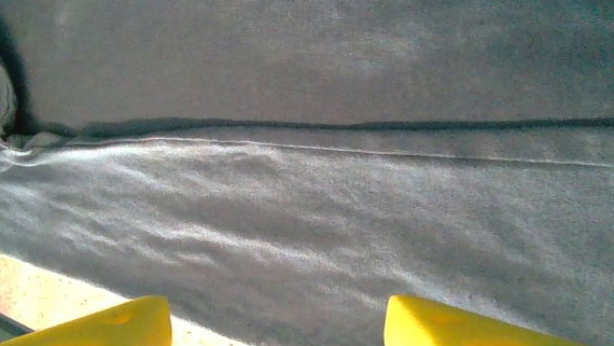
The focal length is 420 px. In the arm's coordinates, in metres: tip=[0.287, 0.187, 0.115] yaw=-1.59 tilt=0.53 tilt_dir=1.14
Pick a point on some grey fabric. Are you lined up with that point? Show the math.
Grey fabric: pixel (342, 10)
Going straight down, the gripper lands at: (389, 184)
Offset right in the image ≈ -0.022 m
Offset up in the image ≈ 0.072 m
Image right, in the arm's axes = (cos(yaw), sin(yaw)) = (cos(-1.59), sin(-1.59)) = (-0.019, -1.000)
Image up, in the arm's axes = (-sin(yaw), cos(yaw)) = (1.000, -0.019)
Move = offset right × image right + offset up × image up = -0.022 × (-0.019, -1.000) + 0.072 × (1.000, -0.019) = (0.072, 0.021) m
Goal = tip + move = (0.287, 0.187) + (0.072, 0.021) = (0.359, 0.208) m
Length of the move = √(0.072² + 0.021²) = 0.075 m
Lined up (within 0.02 m)? 0.075 ≥ 0.02, so no
